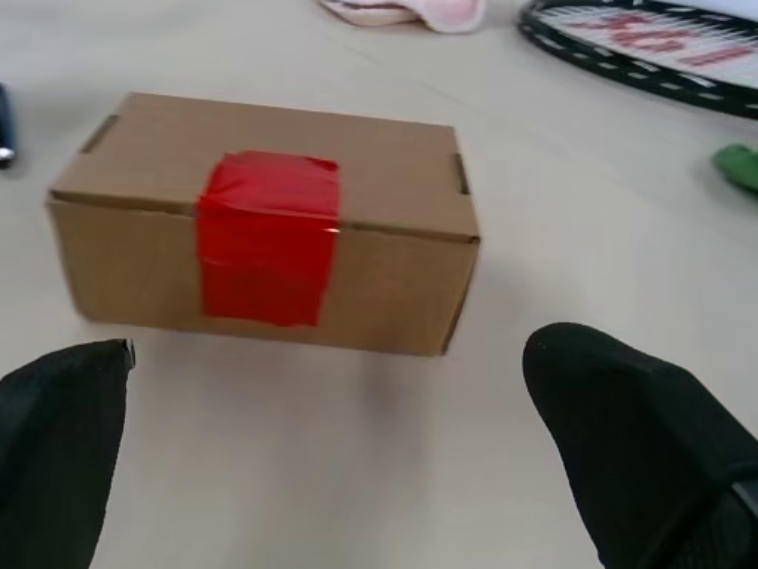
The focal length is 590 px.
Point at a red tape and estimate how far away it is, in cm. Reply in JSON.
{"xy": [268, 207], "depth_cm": 18.4}
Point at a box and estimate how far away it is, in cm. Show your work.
Pixel: (122, 207)
Edge pixels: (48, 199), (478, 245)
Apparent span = sqrt((478 - 48)^2 + (245 - 199)^2) = 432 px
True span ≈ 13.9 cm
Depth = focal length * true span / apparent span = 590 * 13.9 / 432 = 19.0 cm
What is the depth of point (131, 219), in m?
0.191
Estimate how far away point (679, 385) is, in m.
0.071
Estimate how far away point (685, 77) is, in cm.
42.9
